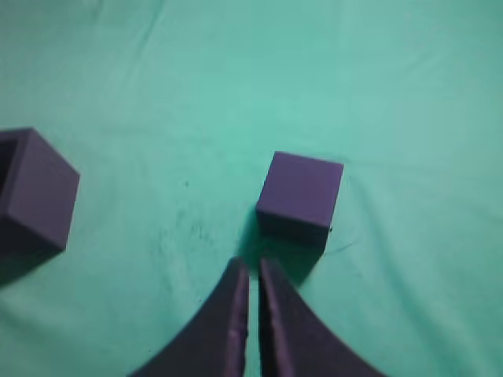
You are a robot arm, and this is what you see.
[INFO] jaw tip to the cube block seen at column 301, row 196 distance (centimeters): 17
[INFO] Euclidean distance to the groove seen at column 31, row 193 from fingertips (centimeters): 23
